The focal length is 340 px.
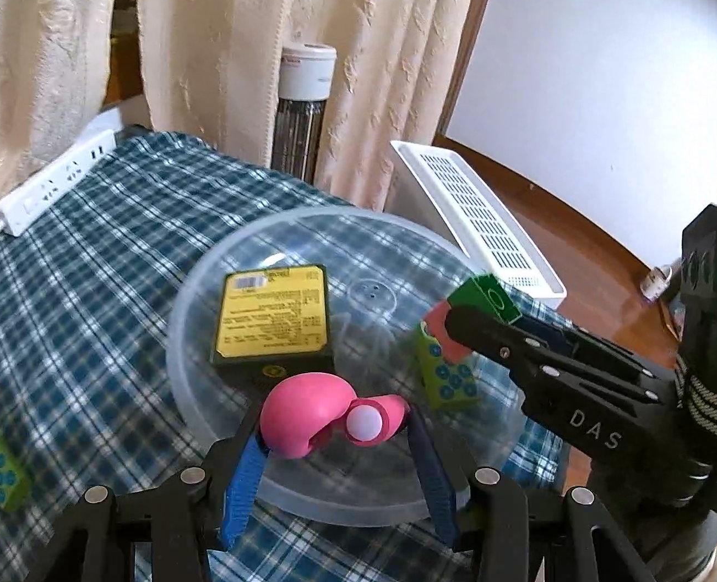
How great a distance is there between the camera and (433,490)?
3.21 inches

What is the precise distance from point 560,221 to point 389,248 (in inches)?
97.96

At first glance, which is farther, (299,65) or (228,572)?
(299,65)

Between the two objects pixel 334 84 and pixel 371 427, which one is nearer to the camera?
pixel 371 427

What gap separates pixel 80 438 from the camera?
5.35 inches

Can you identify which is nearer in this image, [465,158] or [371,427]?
[371,427]

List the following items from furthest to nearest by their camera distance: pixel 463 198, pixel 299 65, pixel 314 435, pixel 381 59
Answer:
pixel 381 59
pixel 463 198
pixel 299 65
pixel 314 435

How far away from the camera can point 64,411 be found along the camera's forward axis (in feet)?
0.467

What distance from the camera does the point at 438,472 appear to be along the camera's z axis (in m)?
0.080

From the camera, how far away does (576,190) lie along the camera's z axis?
202.1 cm

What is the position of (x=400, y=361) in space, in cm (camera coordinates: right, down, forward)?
(2.8, 4.7, 22.3)

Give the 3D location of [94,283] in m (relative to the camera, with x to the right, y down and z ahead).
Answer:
(-0.209, -0.012, 0.211)

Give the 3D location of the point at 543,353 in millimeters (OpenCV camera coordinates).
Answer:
(73, 23, 118)

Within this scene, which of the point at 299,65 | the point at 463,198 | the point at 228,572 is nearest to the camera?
the point at 228,572

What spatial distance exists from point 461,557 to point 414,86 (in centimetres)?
122.2

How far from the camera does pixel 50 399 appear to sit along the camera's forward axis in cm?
14.3

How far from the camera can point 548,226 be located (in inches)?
82.37

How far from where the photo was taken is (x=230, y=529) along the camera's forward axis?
60 mm

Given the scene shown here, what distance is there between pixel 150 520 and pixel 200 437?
0.084m

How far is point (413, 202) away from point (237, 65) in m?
0.485

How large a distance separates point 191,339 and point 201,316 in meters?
0.019

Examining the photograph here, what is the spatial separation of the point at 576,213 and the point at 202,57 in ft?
8.369

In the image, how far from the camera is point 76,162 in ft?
0.926
